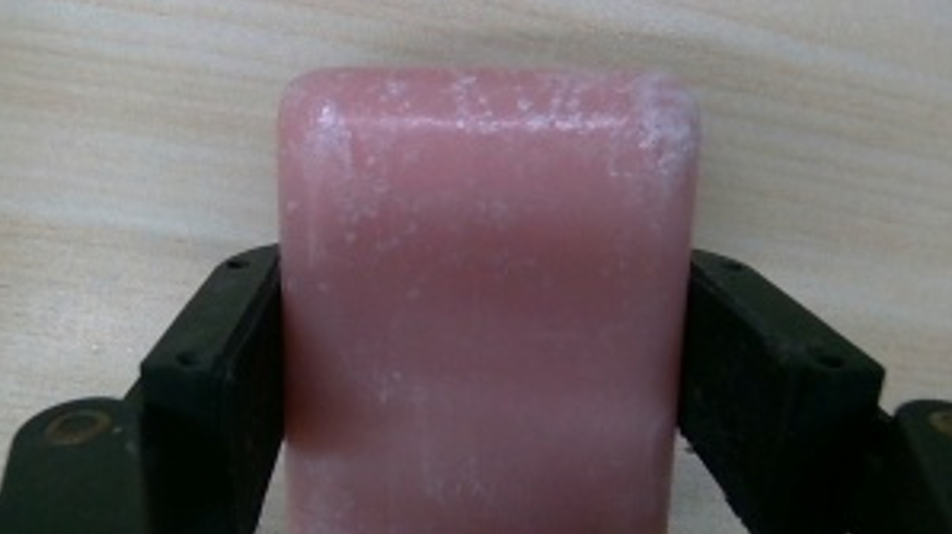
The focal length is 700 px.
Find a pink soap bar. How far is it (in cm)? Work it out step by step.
Pixel: (490, 187)
Endpoints: (285, 350), (678, 350)
Size in the image = 678 - 285 = 393 px
Real size ≈ 4.6 cm
Depth = focal length · real size / size in the image = 700 · 4.6 / 393 = 8.2 cm
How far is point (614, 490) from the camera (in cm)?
8.0
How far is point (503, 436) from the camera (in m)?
0.080
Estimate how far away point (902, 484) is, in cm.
6.3
